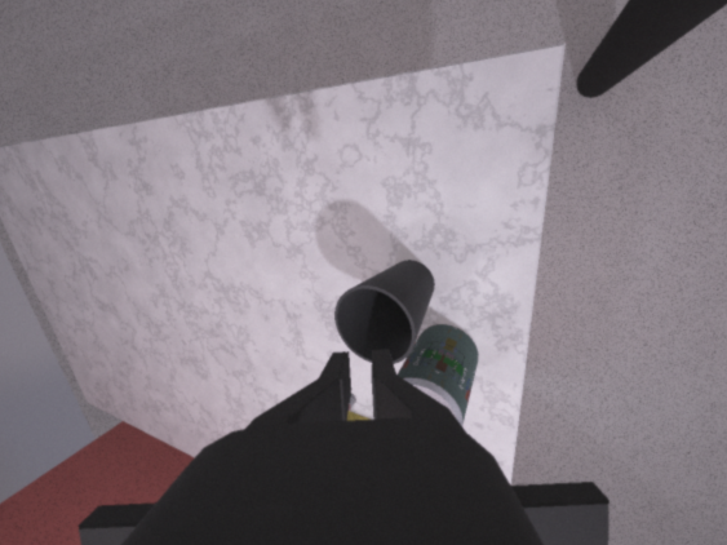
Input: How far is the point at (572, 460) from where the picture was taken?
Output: 123.1 cm
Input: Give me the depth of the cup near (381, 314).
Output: 34.4 cm
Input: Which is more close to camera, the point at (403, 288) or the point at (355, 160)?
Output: The point at (403, 288)
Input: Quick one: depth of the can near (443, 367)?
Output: 29.2 cm
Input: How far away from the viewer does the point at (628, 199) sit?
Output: 87.3 cm
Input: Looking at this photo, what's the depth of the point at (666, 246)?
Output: 86.9 cm
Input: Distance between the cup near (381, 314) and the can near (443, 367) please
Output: 8.7 cm
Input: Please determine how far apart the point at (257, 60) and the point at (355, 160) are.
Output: 124.5 cm
